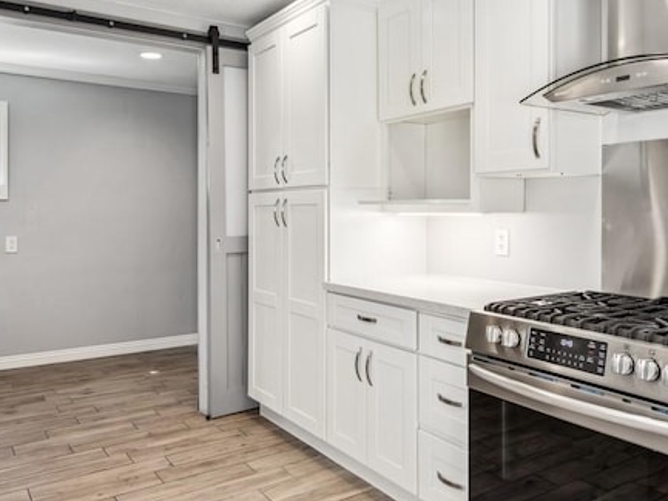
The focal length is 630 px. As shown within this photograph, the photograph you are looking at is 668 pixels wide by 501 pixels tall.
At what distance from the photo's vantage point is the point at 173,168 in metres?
5.74

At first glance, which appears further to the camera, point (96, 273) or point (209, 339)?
point (96, 273)

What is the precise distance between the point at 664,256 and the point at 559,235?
46 cm

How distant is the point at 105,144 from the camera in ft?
17.8

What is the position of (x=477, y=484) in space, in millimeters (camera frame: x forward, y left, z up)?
(2143, -488, -794)

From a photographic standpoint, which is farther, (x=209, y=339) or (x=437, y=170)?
(x=209, y=339)

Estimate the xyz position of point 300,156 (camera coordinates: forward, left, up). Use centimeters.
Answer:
(323, 17, 48)

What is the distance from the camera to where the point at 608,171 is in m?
2.37

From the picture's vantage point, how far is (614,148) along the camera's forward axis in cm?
234

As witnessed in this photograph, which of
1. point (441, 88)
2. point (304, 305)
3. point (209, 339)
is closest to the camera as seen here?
point (441, 88)

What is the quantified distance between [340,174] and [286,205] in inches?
17.7

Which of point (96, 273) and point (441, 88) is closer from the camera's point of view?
point (441, 88)

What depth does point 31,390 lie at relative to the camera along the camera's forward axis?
4.51 meters

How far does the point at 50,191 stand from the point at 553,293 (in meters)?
4.18

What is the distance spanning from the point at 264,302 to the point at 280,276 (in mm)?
264

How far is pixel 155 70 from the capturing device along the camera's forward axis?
5.07m

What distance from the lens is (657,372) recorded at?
1.56 metres

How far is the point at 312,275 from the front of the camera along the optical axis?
124 inches

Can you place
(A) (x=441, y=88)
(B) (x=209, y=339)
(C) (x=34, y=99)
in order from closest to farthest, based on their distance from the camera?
(A) (x=441, y=88) < (B) (x=209, y=339) < (C) (x=34, y=99)

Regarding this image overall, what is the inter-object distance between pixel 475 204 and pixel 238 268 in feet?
5.89

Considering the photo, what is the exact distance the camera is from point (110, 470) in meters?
3.14

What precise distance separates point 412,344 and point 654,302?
2.92 feet

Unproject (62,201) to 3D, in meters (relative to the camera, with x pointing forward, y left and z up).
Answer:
(5.24, 2.21, 0.41)
